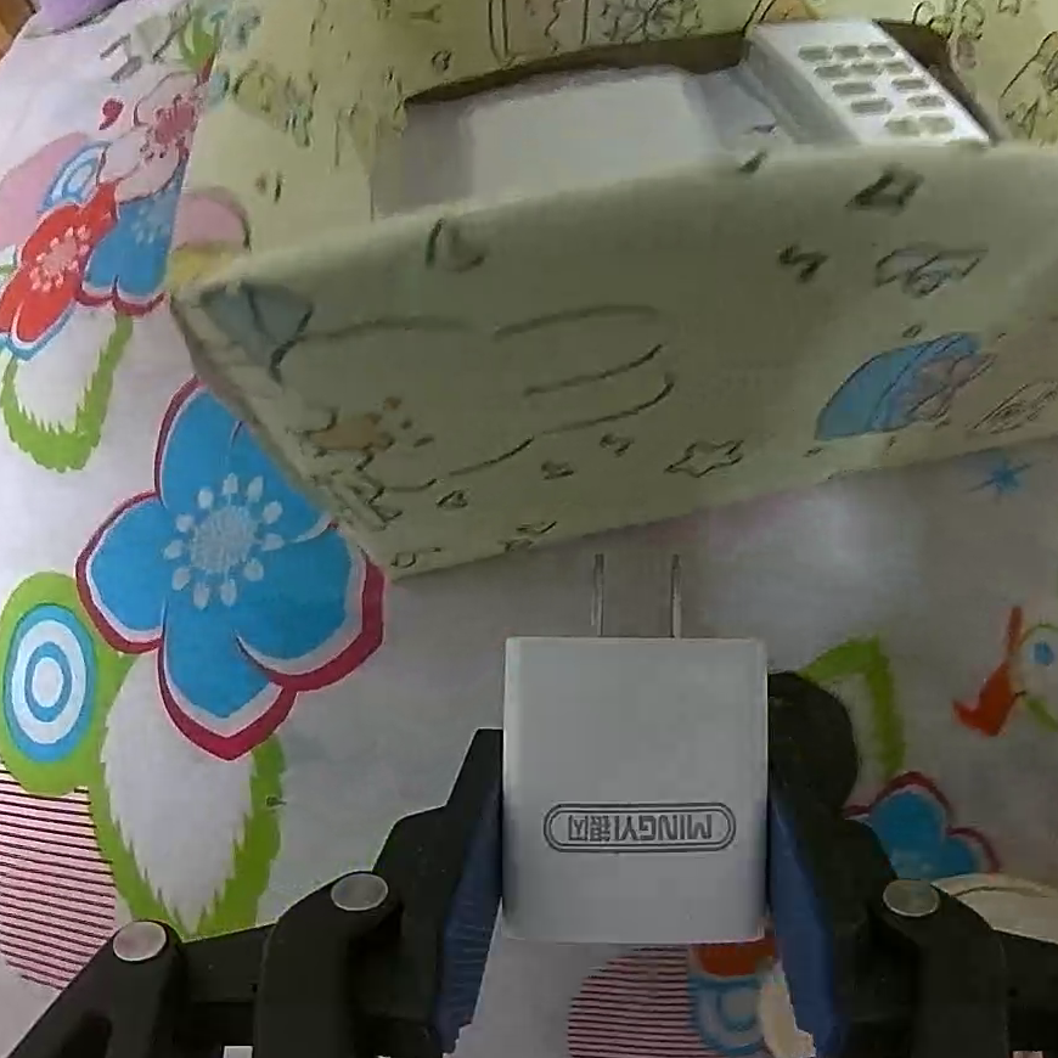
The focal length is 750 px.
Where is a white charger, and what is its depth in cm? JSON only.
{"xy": [635, 744], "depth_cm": 10.3}
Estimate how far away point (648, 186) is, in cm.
6.4
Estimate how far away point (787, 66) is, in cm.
16.6
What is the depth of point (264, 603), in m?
0.153
